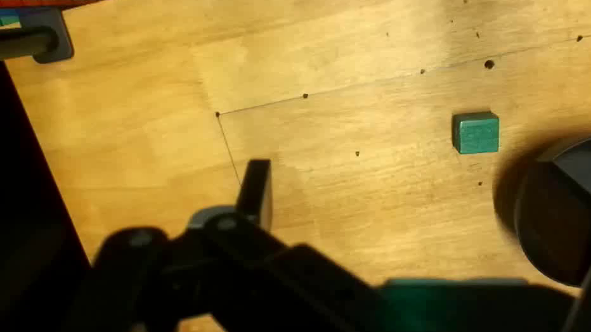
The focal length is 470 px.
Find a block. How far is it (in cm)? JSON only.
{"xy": [476, 127], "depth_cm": 48.0}
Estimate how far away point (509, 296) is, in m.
0.091
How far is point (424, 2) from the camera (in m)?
0.471
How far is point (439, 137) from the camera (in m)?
0.504
